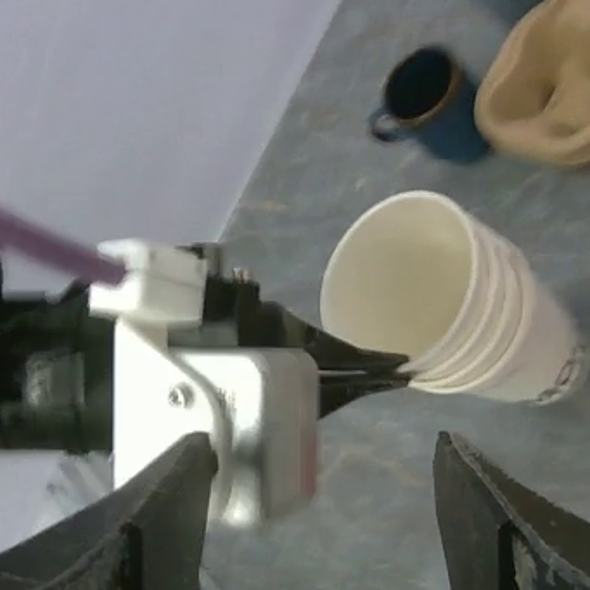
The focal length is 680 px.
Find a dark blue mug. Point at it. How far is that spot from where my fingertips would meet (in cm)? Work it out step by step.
Where the fingertips would meet: pixel (325, 449), depth ≈ 14.9 cm
Dark blue mug: pixel (416, 97), depth ≈ 51.9 cm
Ahead = object depth - fingertip depth = 51.9 - 14.9 = 37.0 cm
Right of the fingertips ≈ 6.5 cm
Down from the fingertips ≈ -21.8 cm
Total distance = √(ahead² + right² + down²) = √(37.0² + 6.5² + (-21.8)²) = 43.4 cm
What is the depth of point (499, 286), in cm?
31.1
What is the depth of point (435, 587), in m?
0.467
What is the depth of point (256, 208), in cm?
69.4
